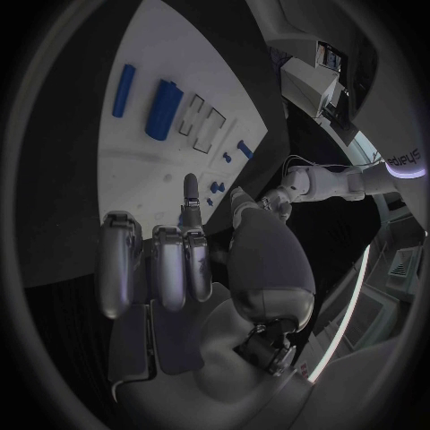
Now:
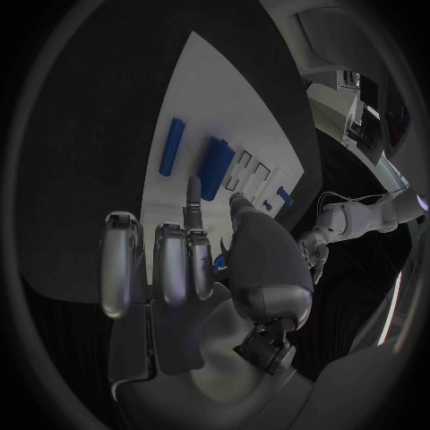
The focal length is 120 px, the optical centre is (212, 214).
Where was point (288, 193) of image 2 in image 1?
[251, 149]
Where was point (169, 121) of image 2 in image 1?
[121, 67]
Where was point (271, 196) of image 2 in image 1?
[232, 149]
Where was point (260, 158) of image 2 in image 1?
[214, 104]
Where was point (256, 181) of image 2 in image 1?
[211, 127]
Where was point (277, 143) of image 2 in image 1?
[234, 94]
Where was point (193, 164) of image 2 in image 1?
[146, 108]
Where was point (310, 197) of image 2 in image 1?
[277, 162]
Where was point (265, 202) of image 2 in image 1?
[225, 154]
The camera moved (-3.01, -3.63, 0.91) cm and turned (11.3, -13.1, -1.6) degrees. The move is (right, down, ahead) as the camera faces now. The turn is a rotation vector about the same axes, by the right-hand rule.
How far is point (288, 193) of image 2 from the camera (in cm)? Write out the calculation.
Same point in image 1: (251, 149)
Lens distortion: too large to triangulate
Depth by eye ~ 32.0 cm
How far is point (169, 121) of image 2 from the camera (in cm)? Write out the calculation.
Same point in image 1: (121, 67)
Lens distortion: too large to triangulate
Depth by eye ~ 10.8 cm
